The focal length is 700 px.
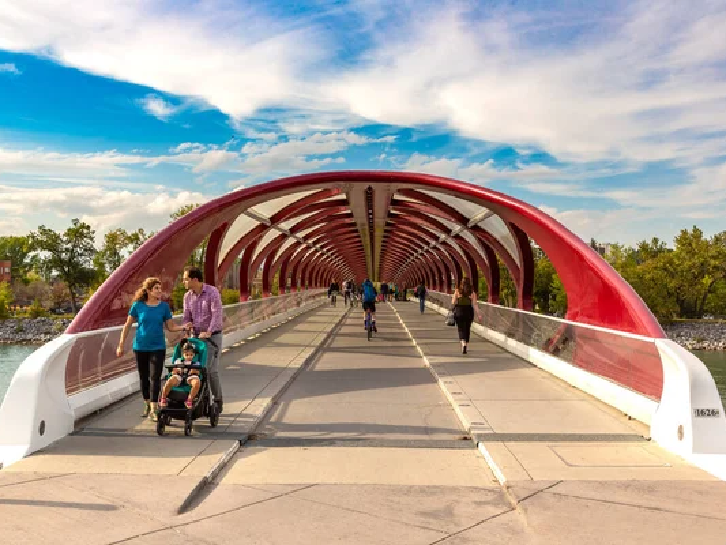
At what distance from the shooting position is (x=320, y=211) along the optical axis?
26.7 metres

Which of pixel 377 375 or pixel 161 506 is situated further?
pixel 377 375

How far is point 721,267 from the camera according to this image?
203 ft

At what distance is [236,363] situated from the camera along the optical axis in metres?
12.2

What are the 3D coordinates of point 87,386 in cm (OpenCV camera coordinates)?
(-289, 120, 729)

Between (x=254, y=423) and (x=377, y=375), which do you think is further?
(x=377, y=375)

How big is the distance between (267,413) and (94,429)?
75.9 inches

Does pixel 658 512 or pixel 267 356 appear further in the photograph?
pixel 267 356

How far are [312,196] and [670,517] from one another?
1806 centimetres

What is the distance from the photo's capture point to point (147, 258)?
1044 cm

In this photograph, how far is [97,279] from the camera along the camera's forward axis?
239ft

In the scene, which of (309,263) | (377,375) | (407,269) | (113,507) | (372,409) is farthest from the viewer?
(407,269)

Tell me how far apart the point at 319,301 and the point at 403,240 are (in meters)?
8.19

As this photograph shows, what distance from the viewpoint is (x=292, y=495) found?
4.68 m

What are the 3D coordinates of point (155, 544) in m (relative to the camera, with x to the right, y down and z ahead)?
(-1.13, 1.48, 3.79)

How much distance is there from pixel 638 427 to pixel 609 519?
2.98 meters

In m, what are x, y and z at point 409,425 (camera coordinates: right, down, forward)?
(0.47, 1.57, 7.16)

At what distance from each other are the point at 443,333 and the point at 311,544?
1613cm

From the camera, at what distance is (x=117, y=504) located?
4372mm

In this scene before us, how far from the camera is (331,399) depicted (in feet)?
28.5

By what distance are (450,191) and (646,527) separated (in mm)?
10890

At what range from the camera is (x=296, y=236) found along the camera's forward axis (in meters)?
31.5

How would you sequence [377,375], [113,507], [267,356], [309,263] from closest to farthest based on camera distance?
1. [113,507]
2. [377,375]
3. [267,356]
4. [309,263]
